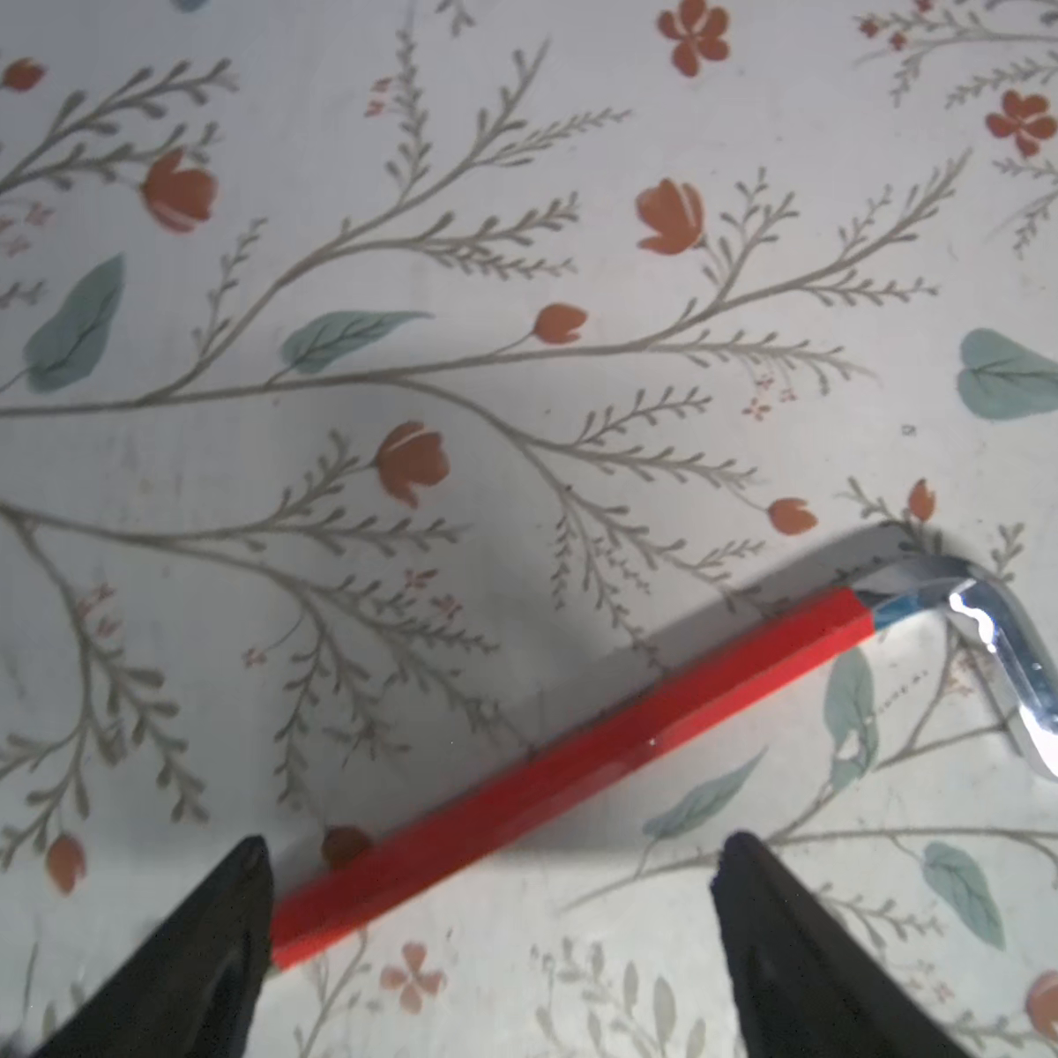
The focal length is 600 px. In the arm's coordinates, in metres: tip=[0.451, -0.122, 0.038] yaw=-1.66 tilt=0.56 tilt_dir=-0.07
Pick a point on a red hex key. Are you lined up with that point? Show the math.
Red hex key: pixel (571, 761)
Going straight down, the gripper lands at: (491, 826)
Offset right in the picture ≈ 0.015 m
Offset up in the picture ≈ 0.011 m
Picture right, in the arm's axes = (cos(yaw), sin(yaw)) = (cos(-1.66), sin(-1.66)) = (-0.089, -0.996)
Picture up, in the arm's axes = (-sin(yaw), cos(yaw)) = (0.996, -0.089)
Move = offset right × picture right + offset up × picture up = 0.015 × (-0.089, -0.996) + 0.011 × (0.996, -0.089) = (0.010, -0.016) m
Goal = tip + move = (0.451, -0.122) + (0.010, -0.016) = (0.461, -0.138) m
Length of the move = √(0.010² + (-0.016)²) = 0.019 m
Lined up (within 0.02 m)? 0.019 < 0.02, so yes
